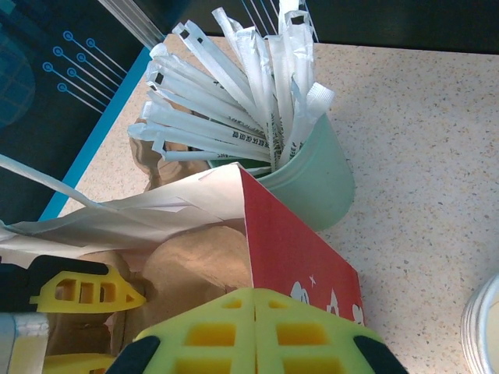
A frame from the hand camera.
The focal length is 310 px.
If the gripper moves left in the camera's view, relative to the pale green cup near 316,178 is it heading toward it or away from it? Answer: Away from it.
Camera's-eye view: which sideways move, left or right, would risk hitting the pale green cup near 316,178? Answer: Right.
